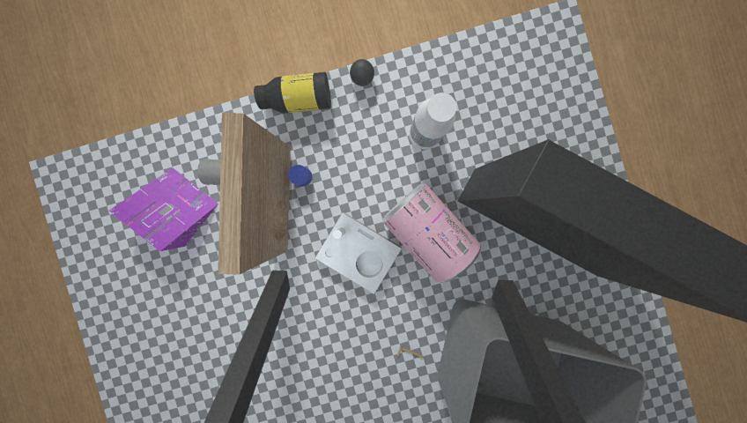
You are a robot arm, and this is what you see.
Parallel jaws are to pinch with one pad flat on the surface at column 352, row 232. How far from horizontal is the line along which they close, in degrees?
89
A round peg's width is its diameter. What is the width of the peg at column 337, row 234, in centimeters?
1.0
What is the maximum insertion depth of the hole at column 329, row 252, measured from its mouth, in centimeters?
0.3
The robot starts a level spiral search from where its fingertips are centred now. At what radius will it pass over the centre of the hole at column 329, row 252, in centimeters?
7.5
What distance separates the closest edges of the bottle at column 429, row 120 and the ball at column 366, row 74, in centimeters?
7.8
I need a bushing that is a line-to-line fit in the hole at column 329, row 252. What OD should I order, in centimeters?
1.3
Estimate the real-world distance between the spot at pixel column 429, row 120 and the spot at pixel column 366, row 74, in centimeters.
12.6
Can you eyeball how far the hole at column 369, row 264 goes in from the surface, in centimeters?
1.5
